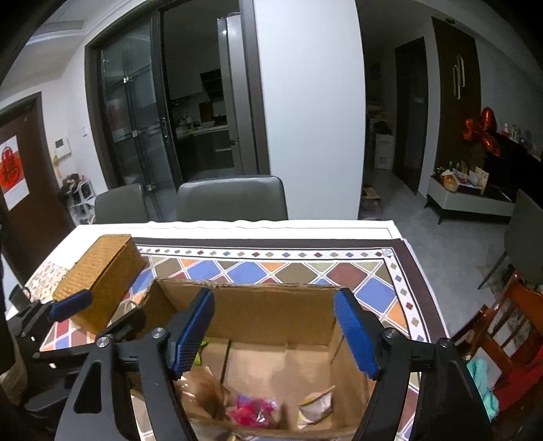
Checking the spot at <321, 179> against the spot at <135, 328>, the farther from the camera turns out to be the spot at <321, 179>.
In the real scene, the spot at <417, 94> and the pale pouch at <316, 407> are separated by 308 centimetres, point to point.
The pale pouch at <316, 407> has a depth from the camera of 17 centimetres.
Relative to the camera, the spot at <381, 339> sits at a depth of 7 centimetres.
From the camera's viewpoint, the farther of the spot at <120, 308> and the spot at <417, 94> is the spot at <417, 94>.
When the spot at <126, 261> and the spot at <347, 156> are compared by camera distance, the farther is the spot at <347, 156>.
